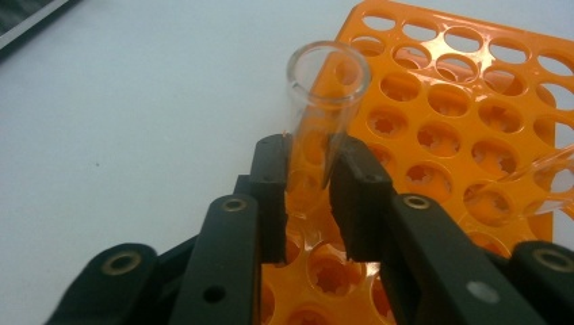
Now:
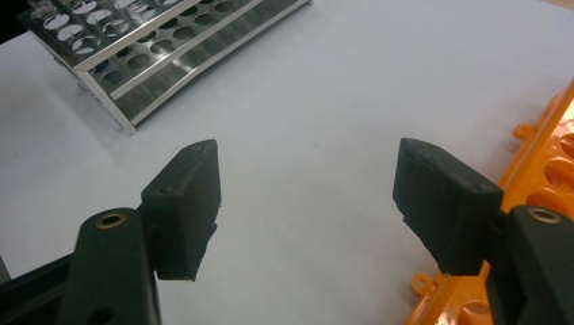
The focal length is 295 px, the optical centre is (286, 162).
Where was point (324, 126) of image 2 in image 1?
[108, 137]
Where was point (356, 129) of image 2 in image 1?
[147, 131]
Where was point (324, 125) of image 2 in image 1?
[108, 135]
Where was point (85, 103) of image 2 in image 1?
out of view
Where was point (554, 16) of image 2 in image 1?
out of view
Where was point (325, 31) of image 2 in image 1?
[114, 20]
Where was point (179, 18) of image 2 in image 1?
out of view
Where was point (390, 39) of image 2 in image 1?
[189, 17]
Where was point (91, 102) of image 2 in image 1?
out of view
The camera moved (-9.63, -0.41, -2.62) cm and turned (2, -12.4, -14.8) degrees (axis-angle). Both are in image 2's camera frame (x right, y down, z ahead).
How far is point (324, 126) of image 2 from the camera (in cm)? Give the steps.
In image 1: (108, 137)
Lens distortion: small
Corrected for the turn = (108, 137) rotated by (-2, 12.4, 14.8) degrees = (195, 117)
Disparity in x = 195 - 324 = -129 px
Pixels from centre = 195 - 286 = -91 px
Depth = (focal length · move right - pixels from centre · move ahead) / disparity = (295 · (-9.63) - (-91) · (-2.62)) / (-129) = (-2840.85 - 238.42) / (-129) = -3079.27 / (-129) = 23.9 cm
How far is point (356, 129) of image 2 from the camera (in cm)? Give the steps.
In image 1: (147, 131)
Lens distortion: small
Corrected for the turn = (147, 131) rotated by (-2, 12.4, 14.8) degrees = (229, 119)
Disparity in x = 229 - 356 = -127 px
Pixels from centre = 229 - 286 = -57 px
Depth = (focal length · move right - pixels from centre · move ahead) / disparity = (295 · (-9.63) - (-57) · (-2.62)) / (-127) = (-2840.85 - 149.34) / (-127) = -2990.19 / (-127) = 23.5 cm
